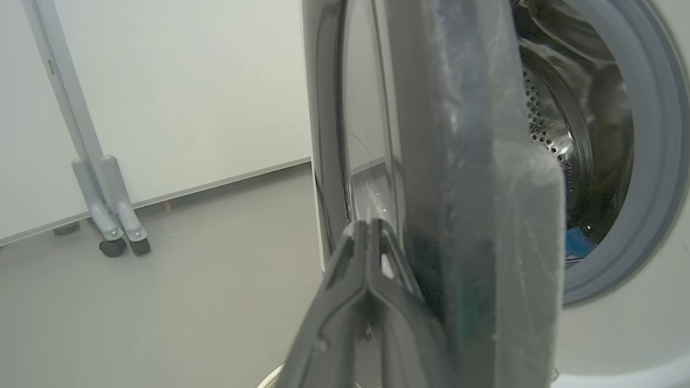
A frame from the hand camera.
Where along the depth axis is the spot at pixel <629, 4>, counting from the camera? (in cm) 22.0
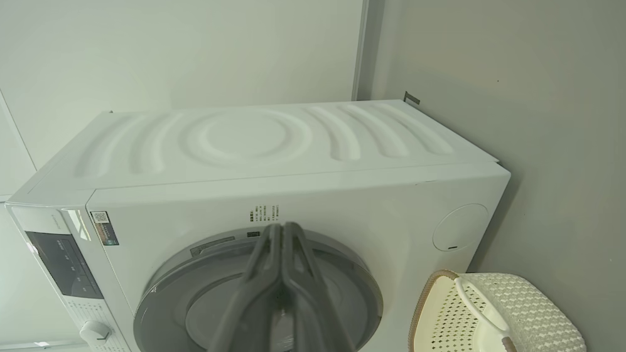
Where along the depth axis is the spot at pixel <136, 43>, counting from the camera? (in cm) 66.4
